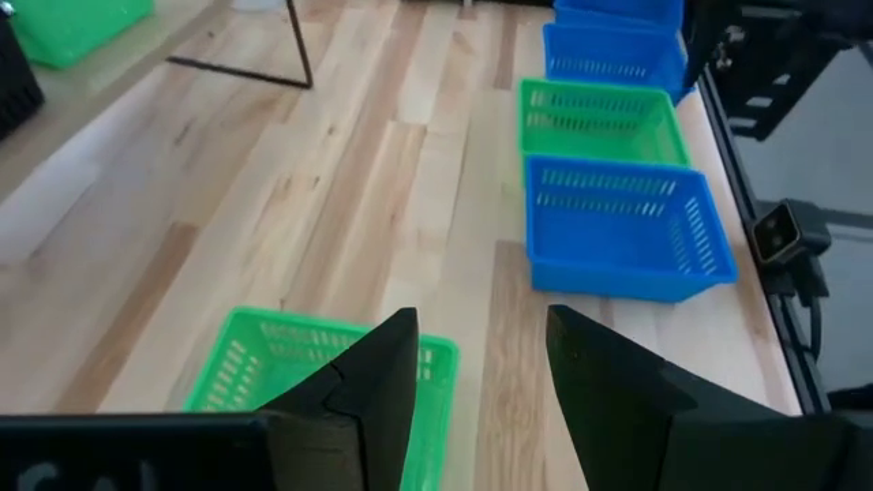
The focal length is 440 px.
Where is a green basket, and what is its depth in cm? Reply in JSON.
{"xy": [595, 122], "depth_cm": 48.8}
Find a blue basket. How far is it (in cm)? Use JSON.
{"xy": [625, 233], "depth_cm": 41.3}
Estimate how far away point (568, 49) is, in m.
0.53
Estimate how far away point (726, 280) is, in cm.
31.8
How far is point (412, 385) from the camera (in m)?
0.09
